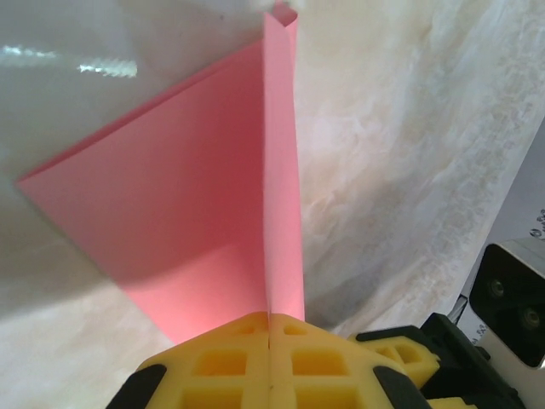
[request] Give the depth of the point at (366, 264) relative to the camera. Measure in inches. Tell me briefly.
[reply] The distance between the lens and the point at (366, 264) is 8.5 in.
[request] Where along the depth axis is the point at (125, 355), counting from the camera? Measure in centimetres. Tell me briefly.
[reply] Looking through the camera, the point at (125, 355) is about 10.9 cm away.
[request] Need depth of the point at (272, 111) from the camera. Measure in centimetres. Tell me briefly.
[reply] Seen from the camera, the point at (272, 111) lies at a depth of 10.5 cm.
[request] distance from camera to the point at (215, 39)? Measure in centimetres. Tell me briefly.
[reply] From the viewpoint of this photo, the point at (215, 39) is 8.5 cm away.
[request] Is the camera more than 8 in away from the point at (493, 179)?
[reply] yes
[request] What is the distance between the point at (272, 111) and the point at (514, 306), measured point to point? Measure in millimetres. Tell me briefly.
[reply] Going straight from the point at (272, 111) to the point at (514, 306) covers 125 mm.
